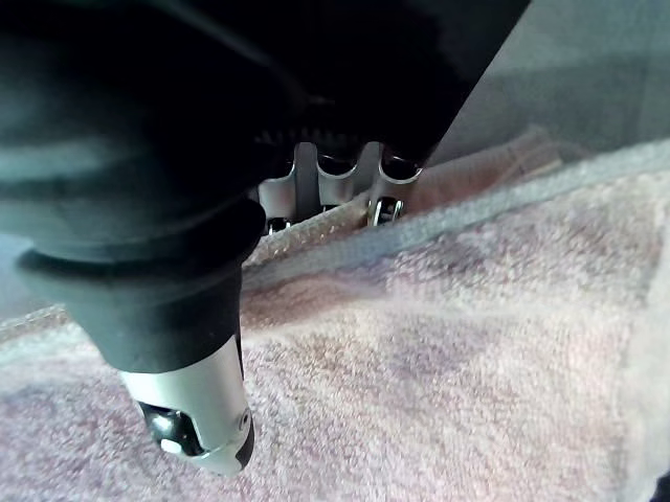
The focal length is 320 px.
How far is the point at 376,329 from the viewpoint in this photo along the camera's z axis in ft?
0.491

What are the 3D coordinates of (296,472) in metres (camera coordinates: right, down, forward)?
(-0.013, 0.097, 0.147)

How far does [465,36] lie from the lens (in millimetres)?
58

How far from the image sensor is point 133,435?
0.460 feet

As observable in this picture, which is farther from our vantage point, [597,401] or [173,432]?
[597,401]

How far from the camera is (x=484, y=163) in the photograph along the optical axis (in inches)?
5.89

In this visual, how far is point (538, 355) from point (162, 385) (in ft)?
0.557

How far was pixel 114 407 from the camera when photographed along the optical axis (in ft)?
0.458

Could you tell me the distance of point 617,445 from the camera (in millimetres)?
165

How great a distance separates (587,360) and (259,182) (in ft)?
0.631

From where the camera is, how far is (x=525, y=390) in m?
0.158

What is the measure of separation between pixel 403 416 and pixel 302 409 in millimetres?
49

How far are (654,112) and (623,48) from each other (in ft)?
0.134

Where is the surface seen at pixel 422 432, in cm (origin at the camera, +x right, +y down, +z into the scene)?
(4.8, 8.1, 15.2)

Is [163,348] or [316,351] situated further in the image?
[316,351]

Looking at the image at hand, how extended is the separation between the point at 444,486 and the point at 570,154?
0.176 metres

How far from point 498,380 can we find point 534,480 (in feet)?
0.186

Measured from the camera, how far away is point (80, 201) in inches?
1.90

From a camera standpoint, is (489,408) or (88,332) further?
(489,408)

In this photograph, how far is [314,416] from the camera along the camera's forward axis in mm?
147

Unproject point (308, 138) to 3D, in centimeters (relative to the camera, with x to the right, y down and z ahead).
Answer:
(-0.4, -3.6, 8.9)
